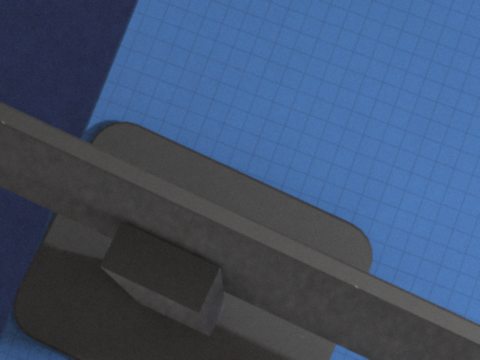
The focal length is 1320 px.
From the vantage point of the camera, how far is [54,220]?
93.8cm

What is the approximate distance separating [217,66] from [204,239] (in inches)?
15.79

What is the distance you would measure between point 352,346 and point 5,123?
0.343 m

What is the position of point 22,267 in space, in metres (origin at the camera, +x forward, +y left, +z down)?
(1.784, 0.294, 0.118)

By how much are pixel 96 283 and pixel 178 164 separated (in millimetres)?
103

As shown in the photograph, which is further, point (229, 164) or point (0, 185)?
point (229, 164)

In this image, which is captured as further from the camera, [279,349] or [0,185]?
[279,349]

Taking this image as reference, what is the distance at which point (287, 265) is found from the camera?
1.729 feet

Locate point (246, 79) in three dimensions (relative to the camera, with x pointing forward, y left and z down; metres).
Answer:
(0.964, -0.005, -0.073)

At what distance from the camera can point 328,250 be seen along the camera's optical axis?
3.065 ft

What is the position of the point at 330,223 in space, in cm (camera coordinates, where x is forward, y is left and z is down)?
(93.7, -6.4, 3.1)

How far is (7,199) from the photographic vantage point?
179.9 centimetres

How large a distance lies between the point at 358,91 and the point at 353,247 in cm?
11.6

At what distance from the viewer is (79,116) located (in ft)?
5.962

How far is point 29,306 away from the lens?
3.043ft

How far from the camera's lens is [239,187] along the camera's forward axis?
942 millimetres

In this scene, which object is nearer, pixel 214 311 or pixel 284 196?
pixel 214 311

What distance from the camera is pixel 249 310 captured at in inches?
36.51

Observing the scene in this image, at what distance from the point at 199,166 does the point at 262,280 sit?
1.029 ft

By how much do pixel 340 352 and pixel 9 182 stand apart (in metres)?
0.285

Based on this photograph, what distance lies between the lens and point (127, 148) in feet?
3.103
